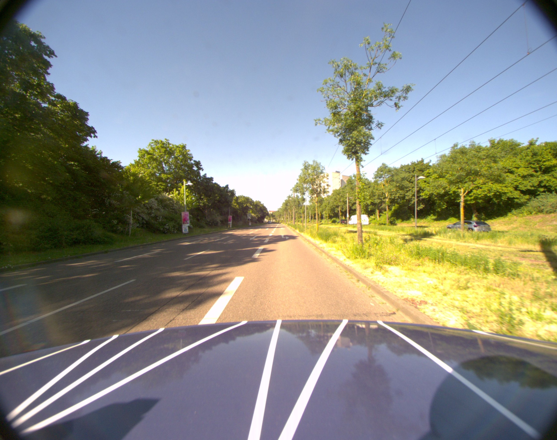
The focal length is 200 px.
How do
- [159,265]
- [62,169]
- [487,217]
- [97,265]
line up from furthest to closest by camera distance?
[487,217]
[62,169]
[97,265]
[159,265]

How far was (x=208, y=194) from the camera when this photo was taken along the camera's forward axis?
1458 inches

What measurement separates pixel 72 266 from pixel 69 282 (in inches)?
140

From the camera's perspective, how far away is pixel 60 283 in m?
5.95

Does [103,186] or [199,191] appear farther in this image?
[199,191]

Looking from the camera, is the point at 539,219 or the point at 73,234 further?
the point at 539,219

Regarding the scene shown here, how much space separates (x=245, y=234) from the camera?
83.5 ft

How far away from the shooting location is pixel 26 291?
5.32 m

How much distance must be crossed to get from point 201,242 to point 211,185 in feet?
70.9

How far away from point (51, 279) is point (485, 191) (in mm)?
37075

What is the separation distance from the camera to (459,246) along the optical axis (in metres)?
9.97

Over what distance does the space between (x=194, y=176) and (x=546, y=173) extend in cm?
4765

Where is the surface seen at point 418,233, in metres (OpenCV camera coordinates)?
(11.14, 0.90, 15.66)

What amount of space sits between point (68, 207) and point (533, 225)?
44.0 meters

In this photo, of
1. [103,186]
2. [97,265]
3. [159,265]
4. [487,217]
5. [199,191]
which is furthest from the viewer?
[199,191]

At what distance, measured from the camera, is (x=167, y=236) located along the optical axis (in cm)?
2099

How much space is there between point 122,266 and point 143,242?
26.6 ft

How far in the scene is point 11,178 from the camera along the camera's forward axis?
378 inches

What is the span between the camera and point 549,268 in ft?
17.7

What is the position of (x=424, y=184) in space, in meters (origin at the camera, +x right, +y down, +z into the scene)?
(23.28, -6.07, 31.51)

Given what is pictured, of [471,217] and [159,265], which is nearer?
[159,265]

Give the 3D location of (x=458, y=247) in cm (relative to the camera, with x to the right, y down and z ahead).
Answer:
(879, 126, 963)

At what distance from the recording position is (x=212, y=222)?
41082mm
